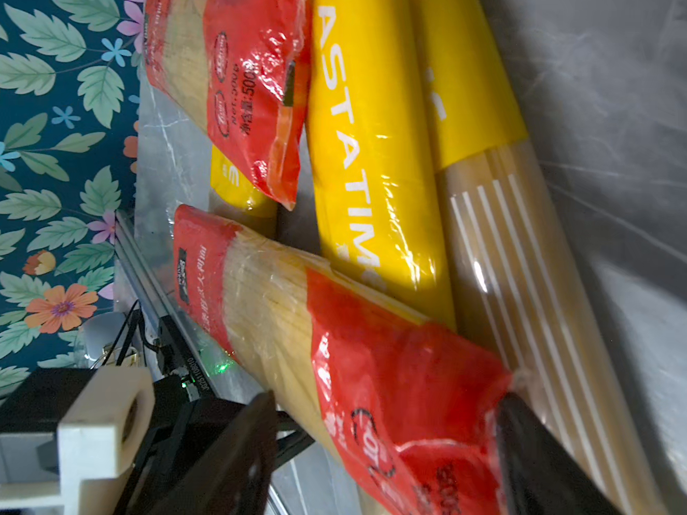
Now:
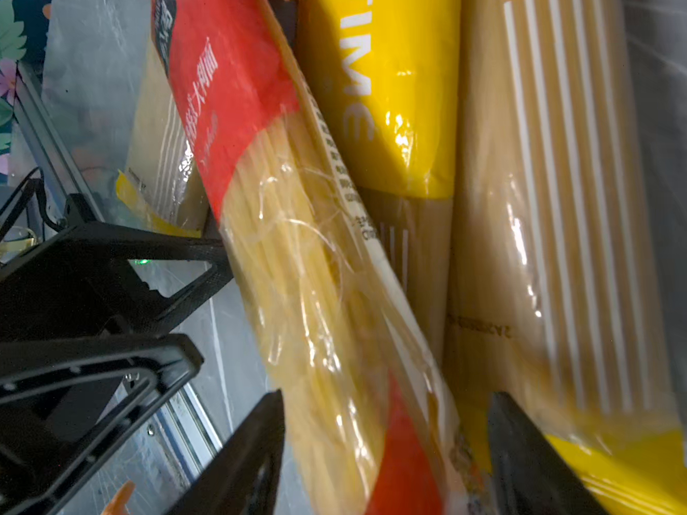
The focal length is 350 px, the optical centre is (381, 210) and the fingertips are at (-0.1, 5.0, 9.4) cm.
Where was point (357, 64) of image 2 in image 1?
[365, 244]
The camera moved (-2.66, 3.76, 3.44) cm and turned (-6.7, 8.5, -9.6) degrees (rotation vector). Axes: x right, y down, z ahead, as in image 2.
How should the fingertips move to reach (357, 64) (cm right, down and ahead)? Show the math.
Same point in image 1: (365, 244)
Lens distortion: small, but non-square pixels can throw off triangulation
Depth ≈ 11.3 cm
Right of the camera ≈ -0.8 cm
Down from the camera ≈ -4.4 cm
Offset = (right, down, depth) - fingertips = (-0.8, -4.4, 11.3) - (-0.1, 5.0, 9.4) = (-0.7, -9.4, 1.9) cm
Between the fingers? no
